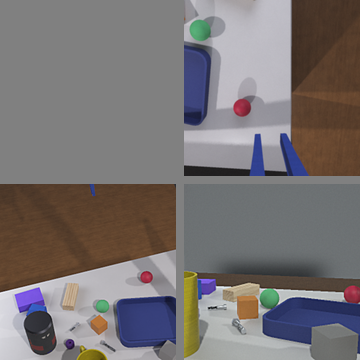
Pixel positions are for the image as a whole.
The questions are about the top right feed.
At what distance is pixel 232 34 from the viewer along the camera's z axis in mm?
383

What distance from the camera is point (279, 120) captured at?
1.493ft

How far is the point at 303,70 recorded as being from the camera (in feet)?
3.80

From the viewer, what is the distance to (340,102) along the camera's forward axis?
122.6 cm

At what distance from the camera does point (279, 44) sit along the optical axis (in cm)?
38.6

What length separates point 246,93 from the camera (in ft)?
1.42

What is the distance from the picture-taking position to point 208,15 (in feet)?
1.22

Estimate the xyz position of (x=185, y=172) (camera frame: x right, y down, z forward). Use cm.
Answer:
(-30.5, 29.5, 65.1)

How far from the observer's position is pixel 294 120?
4.263 ft

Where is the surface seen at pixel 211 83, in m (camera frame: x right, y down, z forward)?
(-0.138, -0.010, 0.429)

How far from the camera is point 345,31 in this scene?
1.06 m

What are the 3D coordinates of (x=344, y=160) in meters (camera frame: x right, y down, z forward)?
(0.504, 0.505, 1.400)

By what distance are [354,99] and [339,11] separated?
0.52 meters
